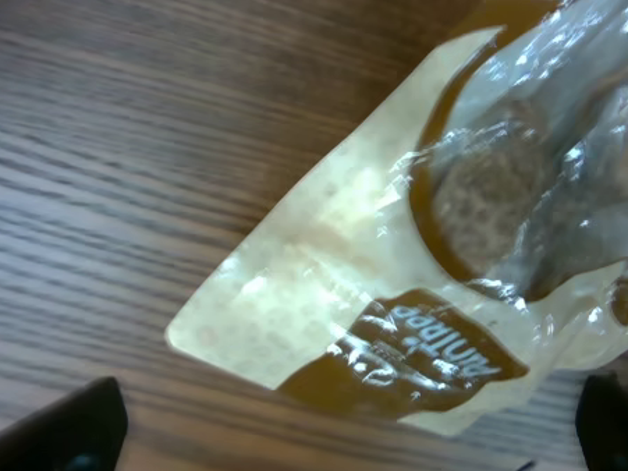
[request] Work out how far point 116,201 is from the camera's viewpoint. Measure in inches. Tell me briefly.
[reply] Depth: 6.1 inches.
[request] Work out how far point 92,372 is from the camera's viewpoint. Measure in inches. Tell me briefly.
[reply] Depth: 7.3 inches.
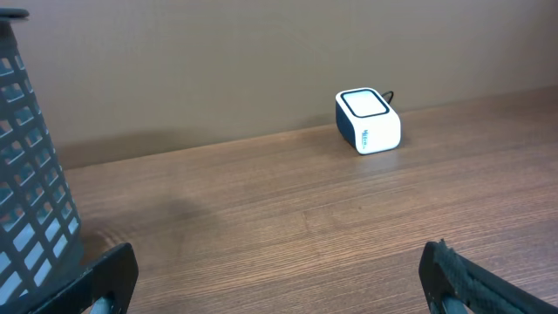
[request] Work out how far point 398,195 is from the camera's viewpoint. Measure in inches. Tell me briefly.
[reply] Depth: 15.9 inches.
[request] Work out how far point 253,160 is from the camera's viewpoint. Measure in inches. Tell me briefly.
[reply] Depth: 21.3 inches.
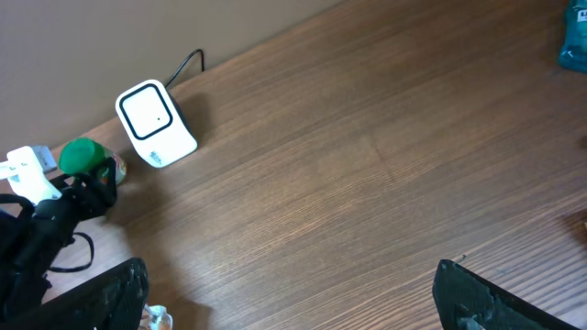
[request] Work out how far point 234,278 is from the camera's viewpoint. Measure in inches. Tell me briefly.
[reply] Depth: 17.3 inches.
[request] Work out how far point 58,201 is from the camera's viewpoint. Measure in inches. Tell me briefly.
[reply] Depth: 15.7 inches.
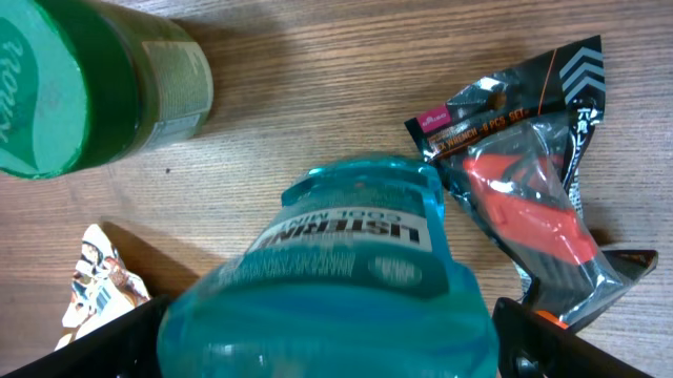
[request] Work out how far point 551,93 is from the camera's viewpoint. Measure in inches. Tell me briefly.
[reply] Depth: 5.5 inches.
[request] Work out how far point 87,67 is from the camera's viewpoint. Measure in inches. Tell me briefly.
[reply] Depth: 4.3 inches.
